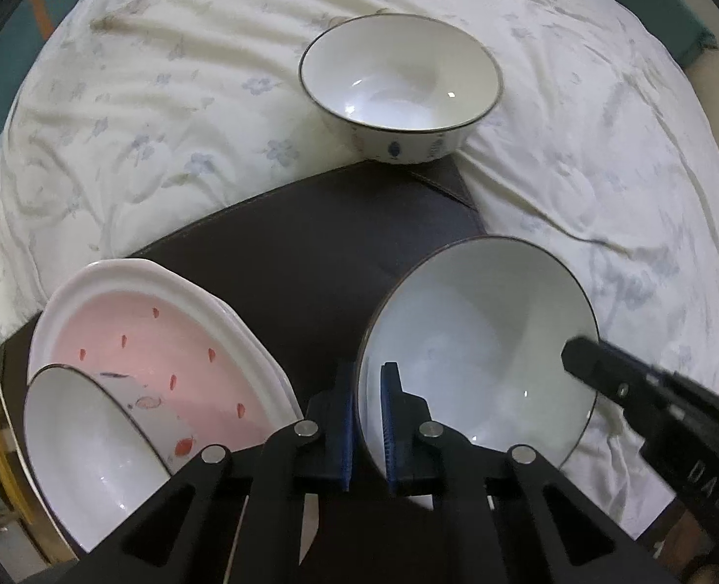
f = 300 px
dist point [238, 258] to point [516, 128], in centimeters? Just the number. 20.7
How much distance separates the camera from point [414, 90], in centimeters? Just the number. 18.0
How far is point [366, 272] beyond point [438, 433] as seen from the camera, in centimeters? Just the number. 9.2
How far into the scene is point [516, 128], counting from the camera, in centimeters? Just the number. 17.2
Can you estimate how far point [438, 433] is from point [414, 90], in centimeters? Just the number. 21.3
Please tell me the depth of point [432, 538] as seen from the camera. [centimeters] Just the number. 14.5
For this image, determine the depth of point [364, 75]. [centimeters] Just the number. 16.9
